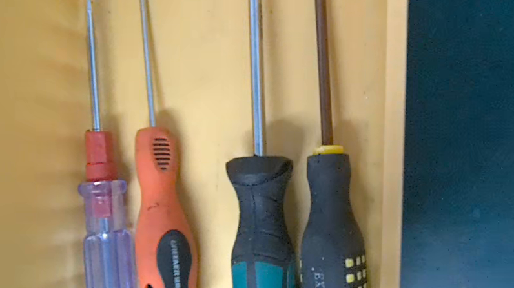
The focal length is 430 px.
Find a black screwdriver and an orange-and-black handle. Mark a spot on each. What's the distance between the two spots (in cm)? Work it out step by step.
Black screwdriver: at (332, 247), depth ≈ 17.9 cm
Orange-and-black handle: at (164, 231), depth ≈ 19.6 cm
Offset in the image plane ≈ 7.5 cm
Depth offset = 19.6 - 17.9 = 1.7 cm
Straight-line distance = √(offset in the image plane² + depth offset²) = √(7.5² + 1.7²) = 7.7 cm
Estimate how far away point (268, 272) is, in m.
0.180
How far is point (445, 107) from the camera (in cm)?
19.4
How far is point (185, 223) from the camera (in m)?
0.205
